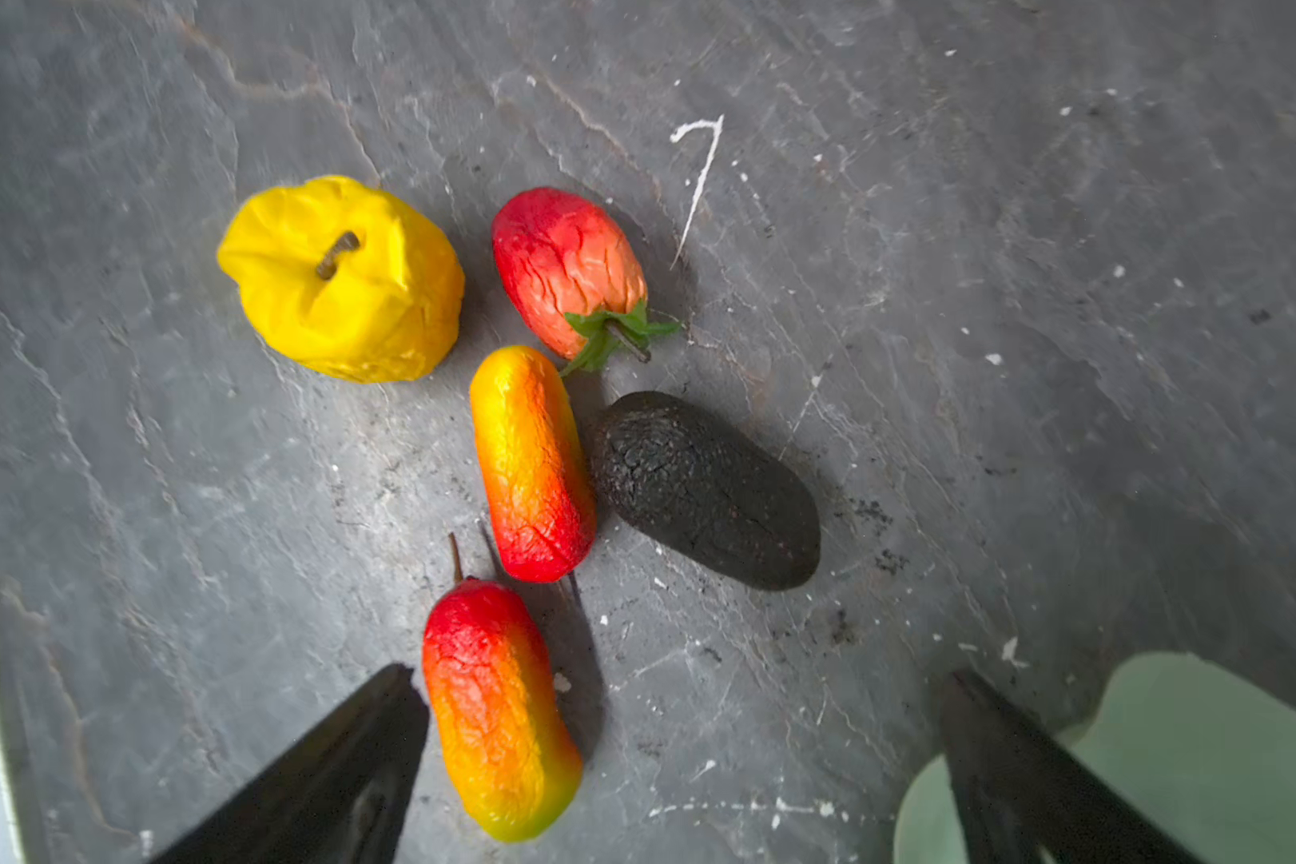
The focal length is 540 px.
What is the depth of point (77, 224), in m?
0.23
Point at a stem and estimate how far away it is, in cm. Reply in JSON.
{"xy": [348, 242], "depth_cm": 17.0}
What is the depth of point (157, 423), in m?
0.22
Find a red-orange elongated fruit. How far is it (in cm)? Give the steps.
Pixel: (540, 495)
Edges: (508, 347), (557, 579)
Span in the image = √((557 − 508)² + (579 − 347)²) = 237 px
Physical span ≈ 8.0 cm
Distance = focal length × physical span ÷ span in the image = 540 × 8.0 ÷ 237 = 18.2 cm
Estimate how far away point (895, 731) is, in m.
0.21
